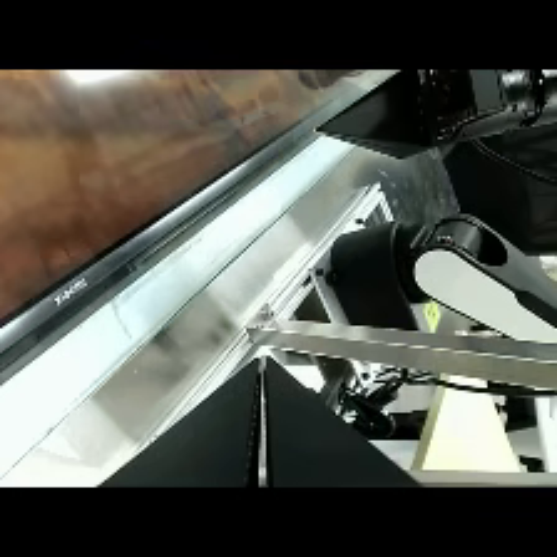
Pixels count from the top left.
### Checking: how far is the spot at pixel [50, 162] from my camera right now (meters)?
0.382

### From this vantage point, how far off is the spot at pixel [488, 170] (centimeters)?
132.7

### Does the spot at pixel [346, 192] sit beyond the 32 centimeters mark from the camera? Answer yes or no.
yes

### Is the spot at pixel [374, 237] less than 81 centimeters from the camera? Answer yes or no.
yes

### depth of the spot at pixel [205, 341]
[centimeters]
47.6

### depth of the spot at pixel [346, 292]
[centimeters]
62.2

